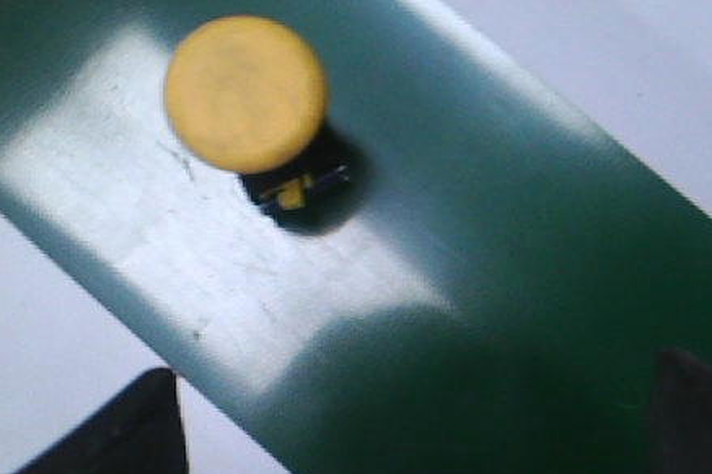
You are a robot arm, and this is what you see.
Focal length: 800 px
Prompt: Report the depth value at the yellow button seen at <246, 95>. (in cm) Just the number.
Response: 18.6

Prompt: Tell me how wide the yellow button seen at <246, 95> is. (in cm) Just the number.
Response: 3.7

